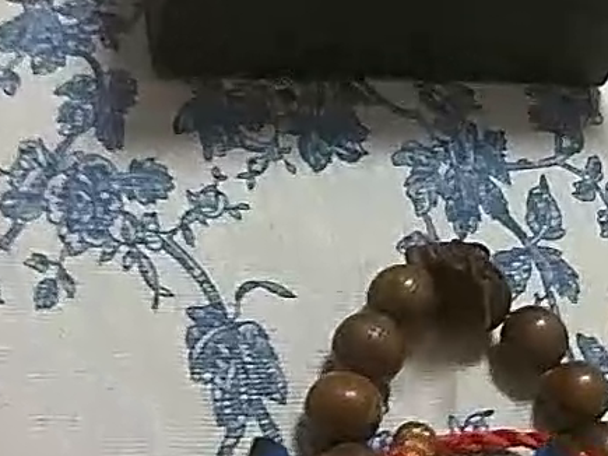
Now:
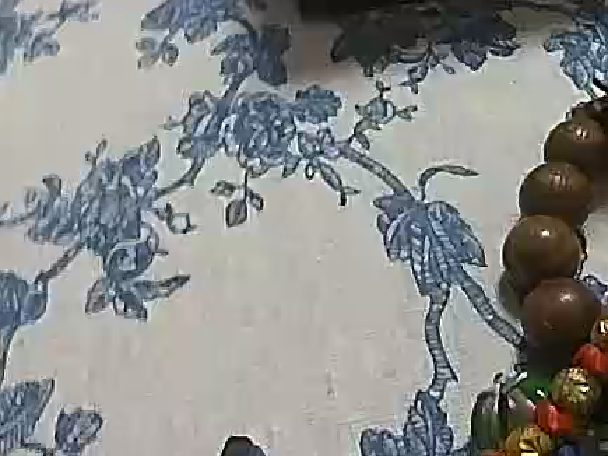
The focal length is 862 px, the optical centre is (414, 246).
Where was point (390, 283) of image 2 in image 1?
[189, 406]
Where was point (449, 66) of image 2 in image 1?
[291, 163]
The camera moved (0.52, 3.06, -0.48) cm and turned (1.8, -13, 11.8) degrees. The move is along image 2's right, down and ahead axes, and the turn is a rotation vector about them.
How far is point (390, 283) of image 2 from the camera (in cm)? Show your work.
In image 1: (189, 406)
Lens distortion: too large to triangulate
Depth: about 15.6 cm
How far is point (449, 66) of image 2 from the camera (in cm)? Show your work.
In image 1: (291, 163)
Lens distortion: small
Corrected for the turn = (291, 163) rotated by (-1.8, 13, -11.8) degrees = (475, 197)
Shift in y = 197 - 66 = 131 px
Pixels from centre = 197 - 246 = -49 px
Depth = (focal length * move down - pixels from centre * move ahead) / shift = (862 * 3.06 - (-49) * (-0.48)) / 131 = (2637.72 - 23.52) / 131 = 2614.2 / 131 = 20.0 cm
